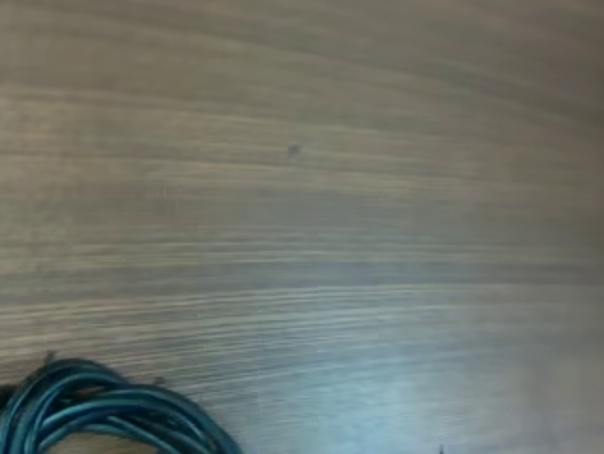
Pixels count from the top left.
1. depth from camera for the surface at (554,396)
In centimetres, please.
41.4
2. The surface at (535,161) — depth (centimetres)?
45.8
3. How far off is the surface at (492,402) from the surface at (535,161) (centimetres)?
17.4
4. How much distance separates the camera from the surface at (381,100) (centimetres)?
38.6
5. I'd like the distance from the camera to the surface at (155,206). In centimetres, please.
28.4
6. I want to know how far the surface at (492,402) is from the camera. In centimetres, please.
38.1
